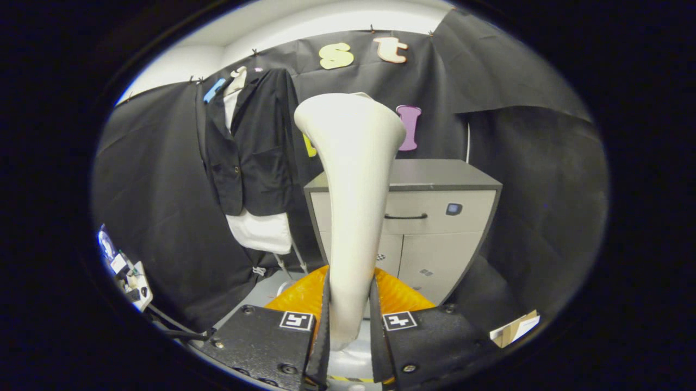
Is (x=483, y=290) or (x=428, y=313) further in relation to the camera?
(x=483, y=290)

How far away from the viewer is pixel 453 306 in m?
0.061

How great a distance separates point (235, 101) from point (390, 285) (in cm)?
75.0

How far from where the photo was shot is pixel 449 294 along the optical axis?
569 millimetres

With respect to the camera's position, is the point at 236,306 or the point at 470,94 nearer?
the point at 470,94

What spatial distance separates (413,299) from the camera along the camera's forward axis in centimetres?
8.5

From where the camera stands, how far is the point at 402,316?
6.1cm

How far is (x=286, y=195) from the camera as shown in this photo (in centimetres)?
54.6

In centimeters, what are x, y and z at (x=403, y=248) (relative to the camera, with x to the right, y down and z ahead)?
(15.3, 17.6, 49.2)

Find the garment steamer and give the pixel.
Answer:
(352, 179)

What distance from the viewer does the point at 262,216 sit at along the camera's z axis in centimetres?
56.3

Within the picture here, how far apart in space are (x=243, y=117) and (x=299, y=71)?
59.3cm

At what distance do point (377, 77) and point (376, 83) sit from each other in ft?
0.142

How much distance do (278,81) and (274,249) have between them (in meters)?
0.723

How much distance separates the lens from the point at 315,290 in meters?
0.099

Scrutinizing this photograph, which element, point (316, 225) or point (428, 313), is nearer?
point (428, 313)

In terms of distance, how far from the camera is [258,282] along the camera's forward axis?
132.9cm

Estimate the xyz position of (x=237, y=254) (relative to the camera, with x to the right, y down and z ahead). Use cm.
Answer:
(-102.4, 58.2, 123.0)

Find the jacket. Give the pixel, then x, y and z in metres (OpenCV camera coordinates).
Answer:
(253,146), at (-0.335, -0.197, 0.496)
